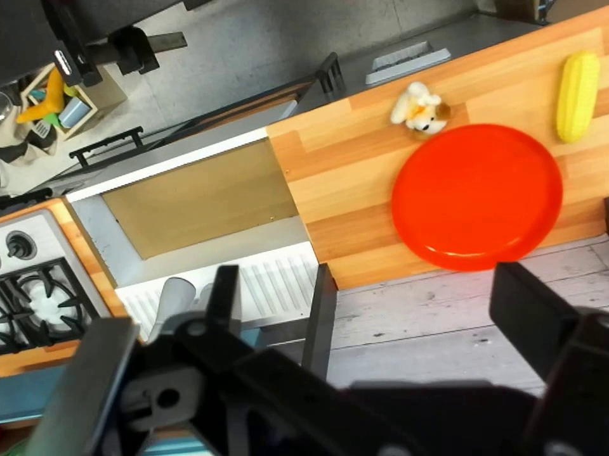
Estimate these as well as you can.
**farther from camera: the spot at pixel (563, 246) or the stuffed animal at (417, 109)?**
spot at pixel (563, 246)

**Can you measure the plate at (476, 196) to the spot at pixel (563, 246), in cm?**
12.3

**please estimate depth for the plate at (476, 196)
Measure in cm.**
55.3

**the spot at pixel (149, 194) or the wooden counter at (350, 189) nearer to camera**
wooden counter at (350, 189)

